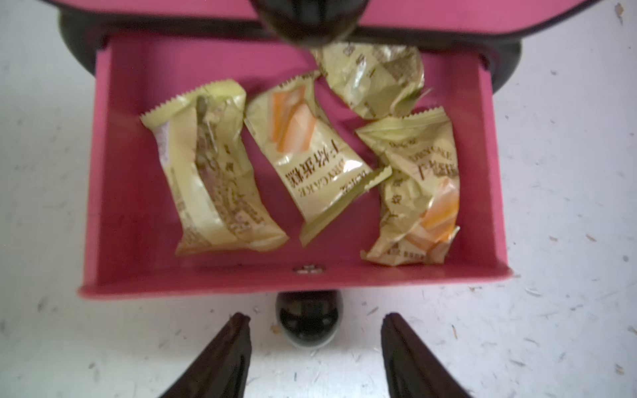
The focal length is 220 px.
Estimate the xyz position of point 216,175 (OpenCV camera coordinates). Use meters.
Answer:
(-0.043, -0.009, 0.094)

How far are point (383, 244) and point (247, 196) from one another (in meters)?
0.068

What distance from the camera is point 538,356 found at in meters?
0.125

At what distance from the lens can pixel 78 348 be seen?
11.2 centimetres

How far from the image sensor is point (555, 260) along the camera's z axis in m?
0.136

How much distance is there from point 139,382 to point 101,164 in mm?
102

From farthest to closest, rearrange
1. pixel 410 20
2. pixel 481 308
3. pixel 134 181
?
1. pixel 481 308
2. pixel 134 181
3. pixel 410 20

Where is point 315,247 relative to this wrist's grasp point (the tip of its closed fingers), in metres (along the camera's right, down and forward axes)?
(-0.002, -0.025, 0.027)

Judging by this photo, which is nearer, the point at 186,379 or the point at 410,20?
the point at 186,379

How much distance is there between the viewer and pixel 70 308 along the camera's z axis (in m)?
0.115

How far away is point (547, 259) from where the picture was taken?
0.135 meters

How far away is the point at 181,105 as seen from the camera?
98mm

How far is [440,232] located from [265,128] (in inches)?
3.86

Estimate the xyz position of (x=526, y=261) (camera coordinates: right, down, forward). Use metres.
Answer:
(0.127, 0.036, 0.134)

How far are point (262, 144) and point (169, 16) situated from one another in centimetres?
5.5

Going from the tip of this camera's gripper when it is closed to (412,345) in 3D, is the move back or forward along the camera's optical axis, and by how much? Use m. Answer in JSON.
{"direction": "back", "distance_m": 0.022}

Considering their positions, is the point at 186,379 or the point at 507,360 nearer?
the point at 186,379

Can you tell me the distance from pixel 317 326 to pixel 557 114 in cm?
20.6

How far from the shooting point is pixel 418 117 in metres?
0.123

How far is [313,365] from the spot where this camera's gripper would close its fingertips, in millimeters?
39

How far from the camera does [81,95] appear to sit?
13.6cm

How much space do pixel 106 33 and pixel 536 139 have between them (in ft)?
0.792

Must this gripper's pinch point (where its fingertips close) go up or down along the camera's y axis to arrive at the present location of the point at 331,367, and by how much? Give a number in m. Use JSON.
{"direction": "down", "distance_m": 0.034}

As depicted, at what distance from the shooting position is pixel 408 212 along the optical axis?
0.108 metres

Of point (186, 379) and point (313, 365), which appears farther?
point (313, 365)

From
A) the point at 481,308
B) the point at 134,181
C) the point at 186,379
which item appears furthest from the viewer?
the point at 481,308

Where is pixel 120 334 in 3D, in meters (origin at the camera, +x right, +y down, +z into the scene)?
(-0.102, 0.066, 0.115)
